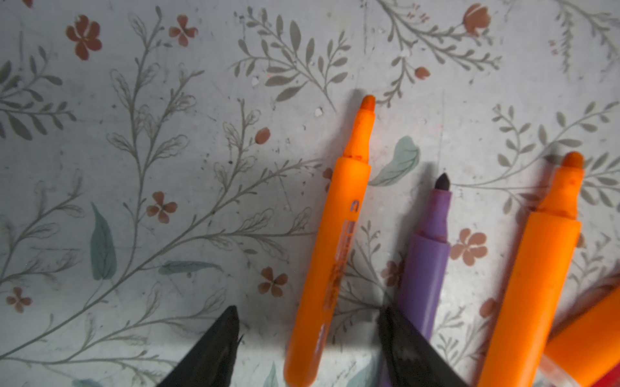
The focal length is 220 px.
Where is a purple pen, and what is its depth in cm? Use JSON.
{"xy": [426, 261], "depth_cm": 8.9}
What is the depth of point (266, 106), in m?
0.099
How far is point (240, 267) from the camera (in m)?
0.104
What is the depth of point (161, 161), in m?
0.102
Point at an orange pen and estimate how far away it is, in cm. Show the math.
Location: (335, 241)
Endpoints: (316, 237), (351, 246)
Size in the image = √((351 − 316)² + (246 − 237)²) = 36 px
Real size ≈ 1.5 cm
Depth = focal length × real size / size in the image = 220 × 1.5 / 36 = 9.2 cm
